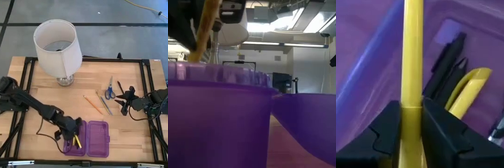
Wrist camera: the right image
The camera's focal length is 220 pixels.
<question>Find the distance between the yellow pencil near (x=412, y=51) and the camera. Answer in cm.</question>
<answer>10.8 cm</answer>
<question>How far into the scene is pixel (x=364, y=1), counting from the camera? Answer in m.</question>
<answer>0.231 m</answer>
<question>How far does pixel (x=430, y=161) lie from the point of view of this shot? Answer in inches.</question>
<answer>3.6 in</answer>
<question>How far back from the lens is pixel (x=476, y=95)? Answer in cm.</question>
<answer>18.4 cm</answer>
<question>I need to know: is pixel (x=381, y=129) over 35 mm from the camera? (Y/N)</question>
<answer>Y</answer>
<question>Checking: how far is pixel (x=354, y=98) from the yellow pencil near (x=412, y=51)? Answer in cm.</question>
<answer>11.2 cm</answer>
